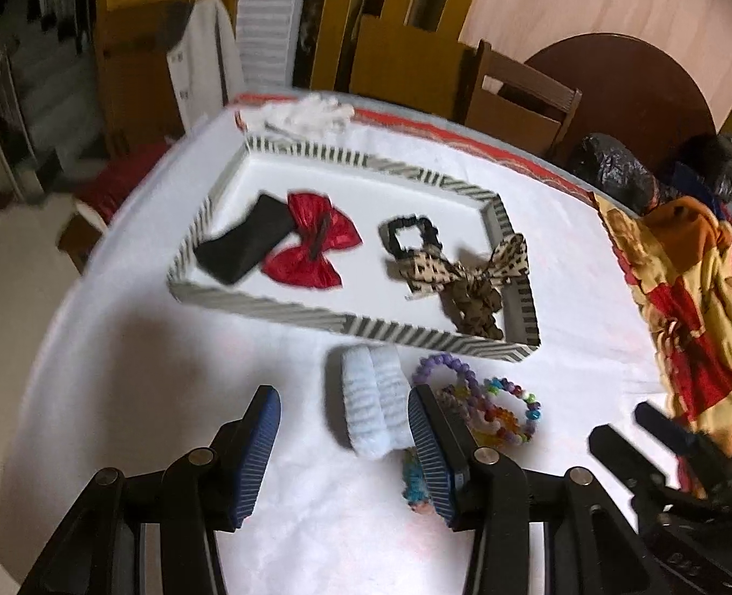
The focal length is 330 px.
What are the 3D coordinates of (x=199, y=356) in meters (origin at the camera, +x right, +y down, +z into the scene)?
(-0.132, 0.046, 0.237)

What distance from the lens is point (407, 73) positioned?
0.852 metres

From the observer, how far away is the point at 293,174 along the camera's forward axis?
1.249ft

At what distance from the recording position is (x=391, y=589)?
0.560 ft

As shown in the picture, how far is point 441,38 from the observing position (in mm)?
750

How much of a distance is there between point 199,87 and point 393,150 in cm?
69.6

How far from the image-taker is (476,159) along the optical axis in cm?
53.0

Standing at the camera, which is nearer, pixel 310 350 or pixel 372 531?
pixel 372 531

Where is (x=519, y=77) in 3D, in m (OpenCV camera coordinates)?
(0.475, -0.667, 0.764)

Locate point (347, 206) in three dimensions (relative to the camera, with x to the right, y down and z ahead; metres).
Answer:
(-0.020, -0.104, 0.369)

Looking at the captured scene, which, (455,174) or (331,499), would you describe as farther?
(455,174)

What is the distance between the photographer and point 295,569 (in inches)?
6.59

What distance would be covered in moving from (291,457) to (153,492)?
0.547 feet

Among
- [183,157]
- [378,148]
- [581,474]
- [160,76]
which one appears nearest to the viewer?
[581,474]

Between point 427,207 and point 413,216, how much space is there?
4.5 cm

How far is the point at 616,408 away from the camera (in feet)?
1.007

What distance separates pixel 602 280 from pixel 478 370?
32.9cm

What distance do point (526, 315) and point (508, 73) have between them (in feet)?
2.852

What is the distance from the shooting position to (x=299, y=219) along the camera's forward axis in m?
0.307

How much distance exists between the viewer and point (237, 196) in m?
0.342

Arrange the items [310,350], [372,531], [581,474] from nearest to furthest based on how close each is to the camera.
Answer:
1. [581,474]
2. [372,531]
3. [310,350]

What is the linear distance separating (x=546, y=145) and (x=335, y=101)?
0.807 m

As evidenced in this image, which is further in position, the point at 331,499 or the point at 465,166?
the point at 465,166
